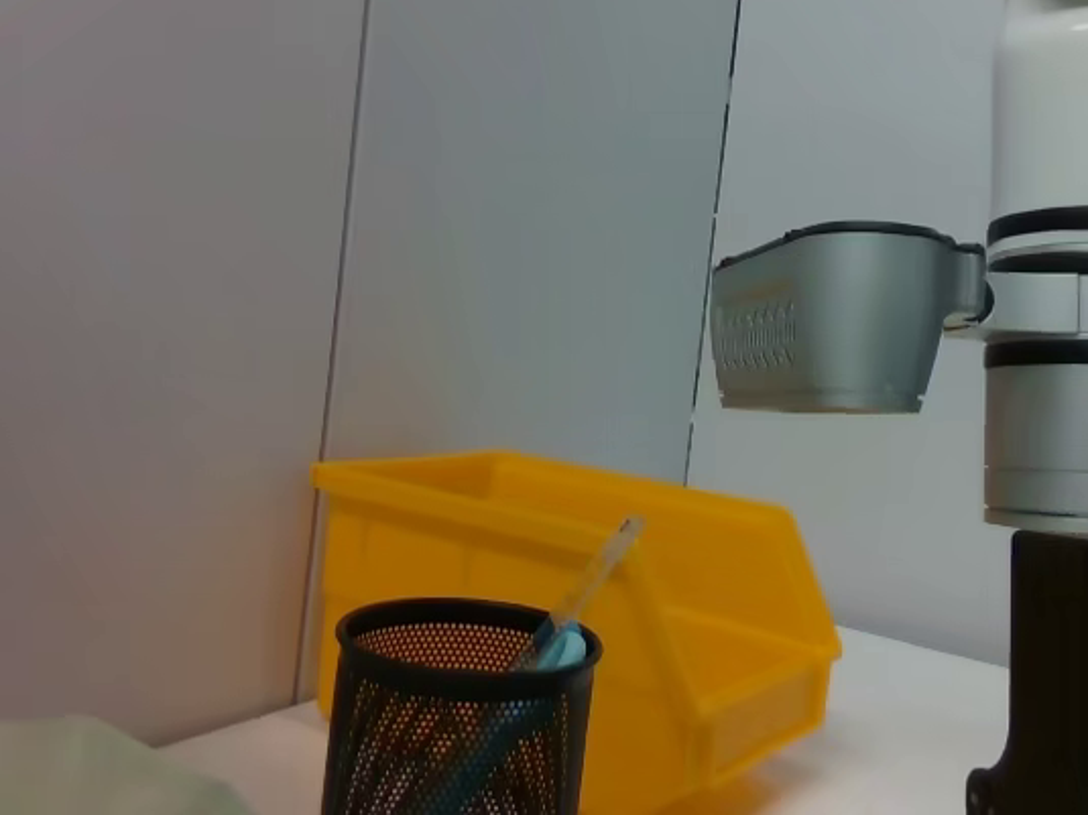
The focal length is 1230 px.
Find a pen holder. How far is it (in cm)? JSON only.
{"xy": [440, 732], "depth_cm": 35.7}
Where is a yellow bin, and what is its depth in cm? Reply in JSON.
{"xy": [712, 620], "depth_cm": 61.6}
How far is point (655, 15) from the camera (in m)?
0.85
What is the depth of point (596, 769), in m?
0.51
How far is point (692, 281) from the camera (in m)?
0.95
